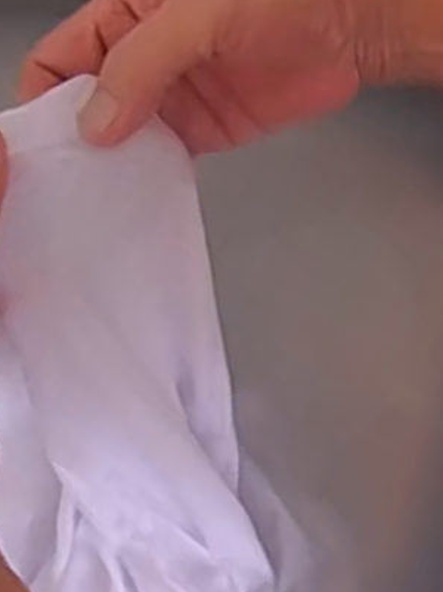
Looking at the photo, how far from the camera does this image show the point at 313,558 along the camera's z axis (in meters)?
0.416

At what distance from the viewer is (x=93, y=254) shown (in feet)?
1.050

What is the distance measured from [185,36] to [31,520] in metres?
0.215

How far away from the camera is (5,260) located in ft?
0.983

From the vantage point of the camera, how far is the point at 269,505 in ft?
1.350

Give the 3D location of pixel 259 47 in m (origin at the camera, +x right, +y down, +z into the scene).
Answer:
(0.012, -0.079, 0.301)

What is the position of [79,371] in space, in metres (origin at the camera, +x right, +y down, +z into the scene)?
(-0.047, 0.024, 0.321)

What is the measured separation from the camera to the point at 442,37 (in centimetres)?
32.4

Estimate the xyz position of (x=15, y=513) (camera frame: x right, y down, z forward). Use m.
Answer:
(-0.083, 0.086, 0.402)

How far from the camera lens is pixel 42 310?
31.0cm

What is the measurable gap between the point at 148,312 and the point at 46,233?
6.3 centimetres

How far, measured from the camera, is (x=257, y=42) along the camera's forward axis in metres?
0.298

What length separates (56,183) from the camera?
11.87 inches

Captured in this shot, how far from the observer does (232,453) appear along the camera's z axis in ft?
1.318
